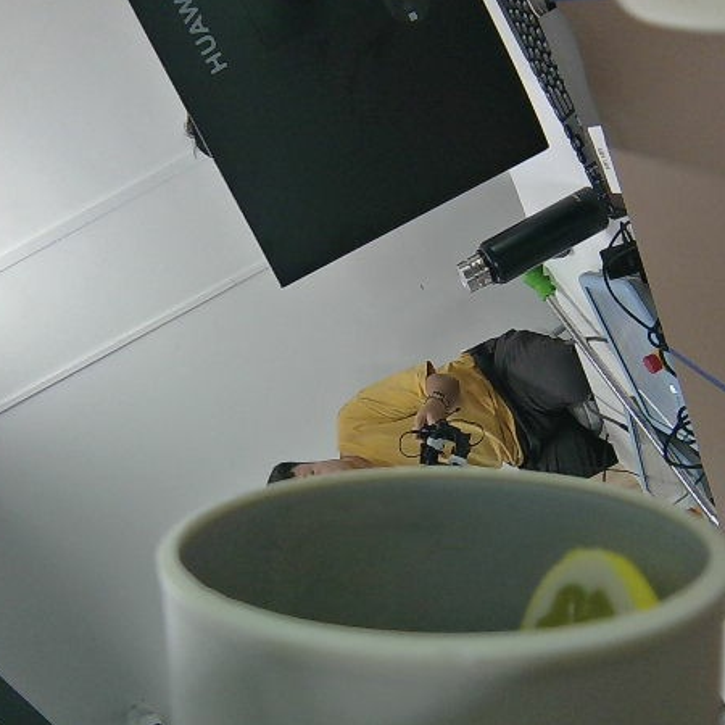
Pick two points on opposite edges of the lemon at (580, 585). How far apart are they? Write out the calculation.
Actual size: about 2.6 cm
Endpoints: (533, 593), (645, 576)
Size in the image = sqrt((645 - 533)^2 + (593 - 576)^2) = 113 px
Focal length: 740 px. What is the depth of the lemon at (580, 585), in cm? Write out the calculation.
Distance = focal length * actual size / size in the image = 740 * 2.6 / 113 = 17.0 cm
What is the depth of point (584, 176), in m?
1.100
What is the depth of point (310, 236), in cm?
76.1
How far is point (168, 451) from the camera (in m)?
2.863
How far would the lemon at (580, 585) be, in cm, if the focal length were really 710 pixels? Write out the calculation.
Distance = focal length * actual size / size in the image = 710 * 2.6 / 113 = 16.3 cm
